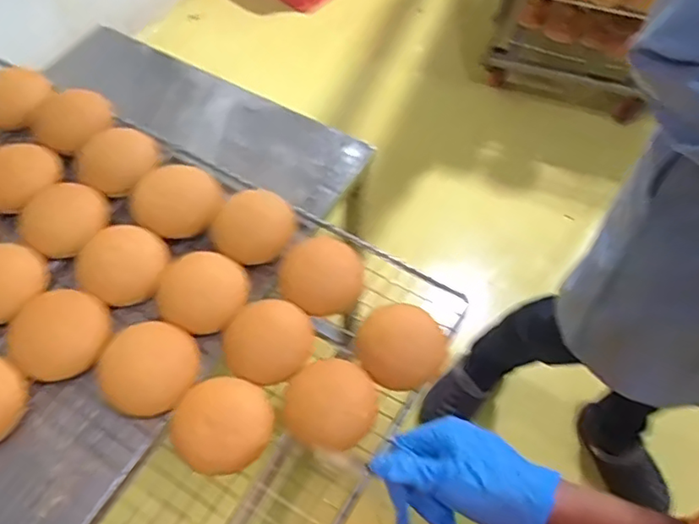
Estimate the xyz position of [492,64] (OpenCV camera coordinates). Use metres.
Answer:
(0.513, -0.711, 2.164)

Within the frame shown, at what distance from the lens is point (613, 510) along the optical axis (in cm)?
39.9

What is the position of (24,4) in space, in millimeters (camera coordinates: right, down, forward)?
(-1089, -861, 1965)

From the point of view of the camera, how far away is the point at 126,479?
0.571m

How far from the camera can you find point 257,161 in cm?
77.6

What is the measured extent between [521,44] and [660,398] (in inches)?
56.49

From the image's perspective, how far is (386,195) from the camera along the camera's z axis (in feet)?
7.046

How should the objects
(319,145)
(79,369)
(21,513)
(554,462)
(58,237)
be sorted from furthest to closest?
(554,462), (319,145), (58,237), (79,369), (21,513)

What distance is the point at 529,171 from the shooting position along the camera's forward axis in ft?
6.095

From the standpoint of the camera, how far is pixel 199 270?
2.178 ft

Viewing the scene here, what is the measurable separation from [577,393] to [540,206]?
2.070ft

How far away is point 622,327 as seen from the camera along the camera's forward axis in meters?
0.817

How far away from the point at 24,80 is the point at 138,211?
26.5 centimetres

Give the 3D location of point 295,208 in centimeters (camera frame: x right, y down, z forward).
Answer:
(-6.9, -6.8, 75.4)

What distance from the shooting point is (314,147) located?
0.818 meters

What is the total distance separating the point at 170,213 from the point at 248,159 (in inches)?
5.36

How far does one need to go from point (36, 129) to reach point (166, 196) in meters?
0.236

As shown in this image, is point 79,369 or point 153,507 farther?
point 79,369

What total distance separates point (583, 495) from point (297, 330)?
322 millimetres

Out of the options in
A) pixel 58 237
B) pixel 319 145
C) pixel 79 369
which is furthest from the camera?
pixel 319 145

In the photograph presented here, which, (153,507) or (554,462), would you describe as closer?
(153,507)

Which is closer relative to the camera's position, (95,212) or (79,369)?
(79,369)

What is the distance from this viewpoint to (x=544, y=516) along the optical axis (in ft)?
1.297
